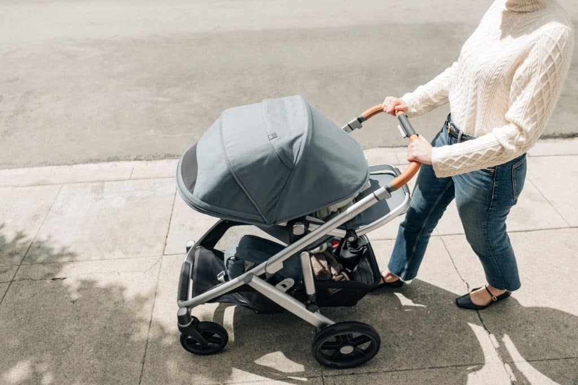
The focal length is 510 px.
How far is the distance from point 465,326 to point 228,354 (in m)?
1.56

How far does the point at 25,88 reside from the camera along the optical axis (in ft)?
21.9

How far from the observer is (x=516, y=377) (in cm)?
303

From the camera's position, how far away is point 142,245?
4047 millimetres

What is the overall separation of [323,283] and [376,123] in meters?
3.18

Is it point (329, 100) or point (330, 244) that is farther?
point (329, 100)

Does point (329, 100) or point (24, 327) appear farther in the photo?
point (329, 100)

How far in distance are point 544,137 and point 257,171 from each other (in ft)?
13.5

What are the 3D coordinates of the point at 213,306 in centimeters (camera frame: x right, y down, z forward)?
(-52, 79, 350)

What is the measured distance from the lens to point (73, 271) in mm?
3830

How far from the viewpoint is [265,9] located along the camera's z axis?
30.1 feet

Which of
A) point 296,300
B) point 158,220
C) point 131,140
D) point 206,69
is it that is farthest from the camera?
point 206,69

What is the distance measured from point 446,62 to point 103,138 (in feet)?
15.1

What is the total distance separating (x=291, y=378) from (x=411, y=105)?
1.79 metres

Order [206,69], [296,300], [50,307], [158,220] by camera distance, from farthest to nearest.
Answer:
1. [206,69]
2. [158,220]
3. [50,307]
4. [296,300]

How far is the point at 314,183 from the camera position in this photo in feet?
8.12

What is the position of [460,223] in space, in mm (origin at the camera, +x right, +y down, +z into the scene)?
(1405, 257, 4145)

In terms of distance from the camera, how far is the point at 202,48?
7703 millimetres

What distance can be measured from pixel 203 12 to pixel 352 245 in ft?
24.4

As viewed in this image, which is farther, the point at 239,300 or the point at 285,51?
the point at 285,51

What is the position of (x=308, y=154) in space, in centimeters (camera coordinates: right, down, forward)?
(9, -18, 244)

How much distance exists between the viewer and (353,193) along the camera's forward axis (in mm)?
2549

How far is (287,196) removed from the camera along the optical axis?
246 cm
